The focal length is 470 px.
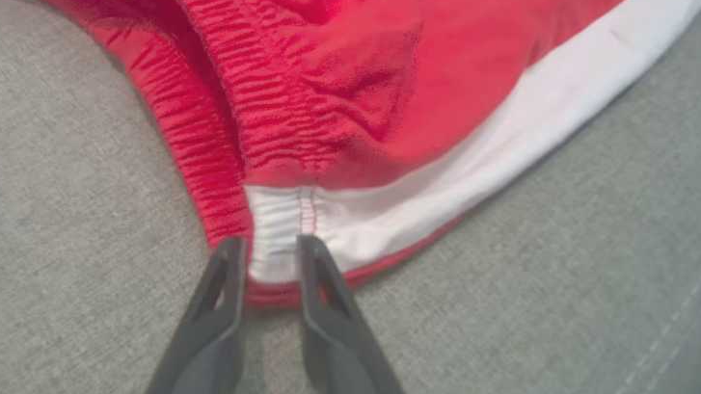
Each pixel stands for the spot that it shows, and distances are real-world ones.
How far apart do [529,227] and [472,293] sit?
0.088 feet

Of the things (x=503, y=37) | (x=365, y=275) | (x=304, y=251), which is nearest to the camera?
(x=304, y=251)

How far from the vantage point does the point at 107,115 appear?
131mm

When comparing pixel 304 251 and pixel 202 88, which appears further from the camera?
pixel 202 88

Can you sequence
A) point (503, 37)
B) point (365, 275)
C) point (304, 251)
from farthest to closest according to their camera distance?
point (503, 37) > point (365, 275) > point (304, 251)

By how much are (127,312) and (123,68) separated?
80 mm

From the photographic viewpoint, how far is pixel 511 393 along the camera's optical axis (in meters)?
0.11

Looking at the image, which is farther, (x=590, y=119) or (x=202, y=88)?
(x=590, y=119)

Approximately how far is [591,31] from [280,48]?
11.8cm

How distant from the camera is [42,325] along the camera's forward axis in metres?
0.10

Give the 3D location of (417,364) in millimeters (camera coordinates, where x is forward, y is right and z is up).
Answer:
(111, 15, -39)

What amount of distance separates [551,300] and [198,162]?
0.10 meters

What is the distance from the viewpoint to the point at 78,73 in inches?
5.45

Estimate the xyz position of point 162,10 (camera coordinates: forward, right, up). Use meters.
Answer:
(0.130, -0.053, 0.053)

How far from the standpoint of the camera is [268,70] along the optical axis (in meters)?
0.10

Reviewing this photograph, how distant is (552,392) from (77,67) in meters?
0.16

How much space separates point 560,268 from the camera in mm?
131

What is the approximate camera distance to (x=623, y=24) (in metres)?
0.18

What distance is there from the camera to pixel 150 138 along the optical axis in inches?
5.06

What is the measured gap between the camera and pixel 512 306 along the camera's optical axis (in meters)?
0.12

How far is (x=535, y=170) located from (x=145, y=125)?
0.11 meters

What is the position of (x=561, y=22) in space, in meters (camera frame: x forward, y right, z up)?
(0.169, 0.069, 0.058)

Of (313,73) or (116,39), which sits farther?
(116,39)
